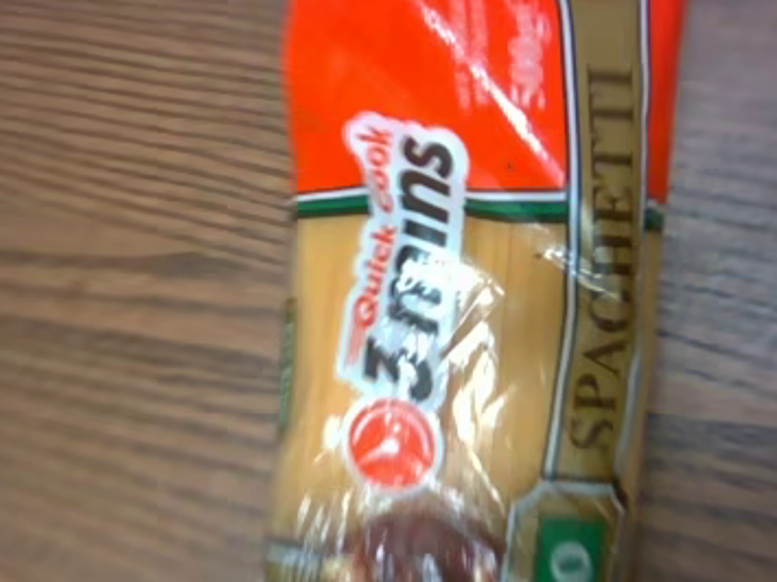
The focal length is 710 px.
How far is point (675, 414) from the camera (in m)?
0.152
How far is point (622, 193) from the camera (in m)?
0.126
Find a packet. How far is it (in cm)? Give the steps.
Position in the image: (480, 101)
Edges: (283, 377), (642, 396)
Span in pixels = sqrt((642 - 283)^2 + (396 - 377)^2) = 360 px
Actual span: about 6.9 cm
Distance from the camera = focal length * actual span / span in pixels = 710 * 6.9 / 360 = 13.6 cm
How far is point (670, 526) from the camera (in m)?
0.154
